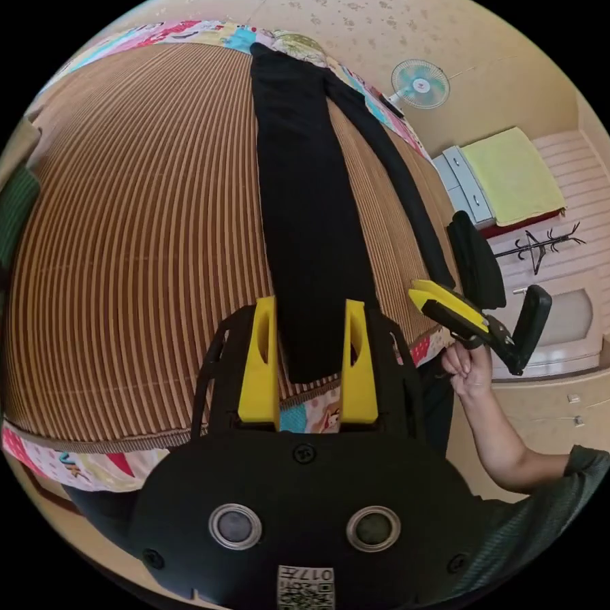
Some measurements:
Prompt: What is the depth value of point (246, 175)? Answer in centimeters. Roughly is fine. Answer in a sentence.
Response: Point (246, 175) appears at a camera distance of 21 centimeters.

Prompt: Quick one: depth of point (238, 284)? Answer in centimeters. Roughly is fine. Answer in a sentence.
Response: The depth of point (238, 284) is 18 centimeters.

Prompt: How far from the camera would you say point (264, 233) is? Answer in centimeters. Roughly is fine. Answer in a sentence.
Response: The depth of point (264, 233) is 21 centimeters.

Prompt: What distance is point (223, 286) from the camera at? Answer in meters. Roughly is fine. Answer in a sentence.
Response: Along the camera's viewing axis, point (223, 286) is 0.17 meters out.

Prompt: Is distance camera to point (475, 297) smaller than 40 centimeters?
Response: no

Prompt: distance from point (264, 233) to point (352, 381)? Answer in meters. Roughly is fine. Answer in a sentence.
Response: From point (264, 233) to point (352, 381) it is 0.19 meters.

